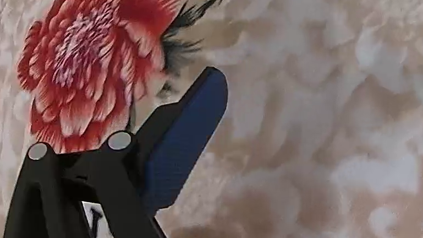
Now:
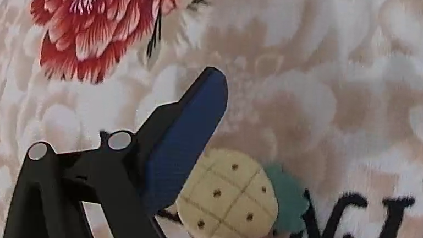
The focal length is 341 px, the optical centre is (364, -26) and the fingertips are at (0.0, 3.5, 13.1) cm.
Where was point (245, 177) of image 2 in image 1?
out of view
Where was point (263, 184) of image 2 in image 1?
out of view
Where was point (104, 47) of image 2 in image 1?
[86, 126]
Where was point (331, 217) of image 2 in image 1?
out of view
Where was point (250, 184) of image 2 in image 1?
out of view
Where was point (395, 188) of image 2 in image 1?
out of view
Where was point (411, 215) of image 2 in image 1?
out of view
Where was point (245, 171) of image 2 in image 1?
out of view
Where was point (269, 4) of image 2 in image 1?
[235, 95]
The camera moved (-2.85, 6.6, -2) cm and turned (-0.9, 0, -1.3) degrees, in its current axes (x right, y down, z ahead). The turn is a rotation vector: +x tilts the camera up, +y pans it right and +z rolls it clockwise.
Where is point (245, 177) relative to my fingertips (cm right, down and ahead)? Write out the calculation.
In image 1: out of view, so can't triangulate
Depth by eye ≈ 15.0 cm
Right of the camera ≈ -6.4 cm
Down from the camera ≈ 10.8 cm
From the fingertips = (right, down, depth) - fingertips = (-6.4, 10.8, 15.0) - (0.0, 3.5, 13.1) = (-6.4, 7.3, 1.9) cm
Would closing now pinch that exact spot? no
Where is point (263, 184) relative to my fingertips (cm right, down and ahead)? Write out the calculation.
In image 1: out of view, so can't triangulate
Depth by eye ≈ 15.4 cm
Right of the camera ≈ -5.5 cm
Down from the camera ≈ 11.4 cm
From the fingertips = (right, down, depth) - fingertips = (-5.5, 11.4, 15.4) - (0.0, 3.5, 13.1) = (-5.5, 7.9, 2.3) cm
Would closing now pinch that exact spot? no
